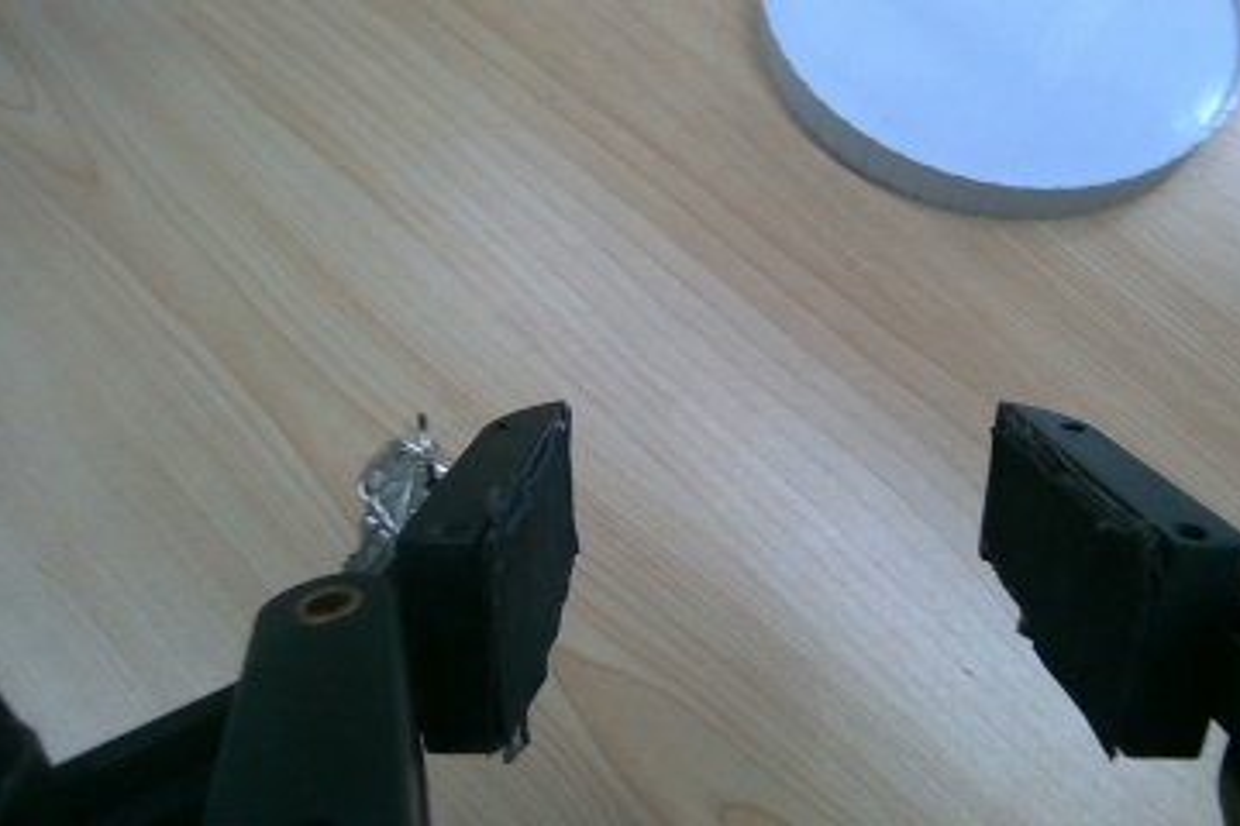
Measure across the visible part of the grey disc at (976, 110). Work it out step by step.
Actual size: about 14.5 cm
Opposite edges: (790, 110), (1231, 110)
Size in the image = 1231 - 790 = 441 px
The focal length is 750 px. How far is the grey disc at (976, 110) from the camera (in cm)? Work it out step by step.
Depth = focal length * actual size / size in the image = 750 * 14.5 / 441 = 24.7 cm
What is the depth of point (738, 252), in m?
0.234
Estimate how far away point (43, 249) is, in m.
0.230
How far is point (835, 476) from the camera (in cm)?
21.0
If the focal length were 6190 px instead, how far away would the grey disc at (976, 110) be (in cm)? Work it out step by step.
Depth = focal length * actual size / size in the image = 6190 * 14.5 / 441 = 203.5 cm
